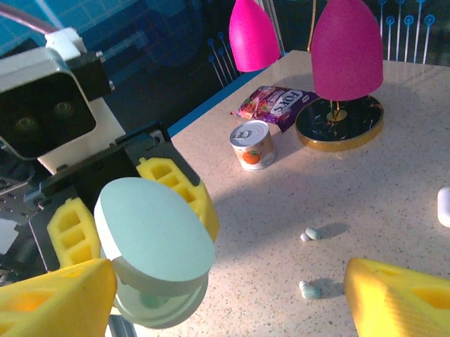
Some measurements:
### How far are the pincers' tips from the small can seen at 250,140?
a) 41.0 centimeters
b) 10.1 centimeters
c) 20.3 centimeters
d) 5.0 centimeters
a

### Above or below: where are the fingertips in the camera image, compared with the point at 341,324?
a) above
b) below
a

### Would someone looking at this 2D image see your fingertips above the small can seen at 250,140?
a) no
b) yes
a

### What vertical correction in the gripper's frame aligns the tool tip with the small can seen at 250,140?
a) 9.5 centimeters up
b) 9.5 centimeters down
b

